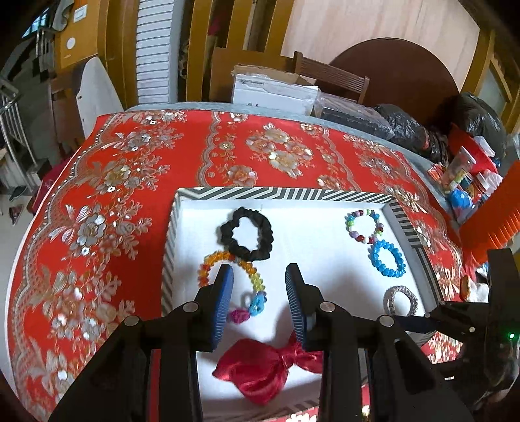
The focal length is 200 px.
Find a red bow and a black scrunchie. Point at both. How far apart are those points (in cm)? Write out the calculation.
Red bow: pixel (257, 366), depth ≈ 11.6 cm
Black scrunchie: pixel (260, 254), depth ≈ 20.9 cm
Offset across the image ≈ 7.0 cm
Depth offset = 20.9 - 11.6 = 9.3 cm
Total distance = sqrt(offset across the image^2 + depth offset^2) = sqrt(7.0^2 + 9.3^2) = 11.6 cm
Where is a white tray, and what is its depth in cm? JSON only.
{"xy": [311, 236], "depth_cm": 24.1}
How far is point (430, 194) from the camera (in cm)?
39.7
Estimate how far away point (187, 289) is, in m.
0.175
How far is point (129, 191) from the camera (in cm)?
23.5
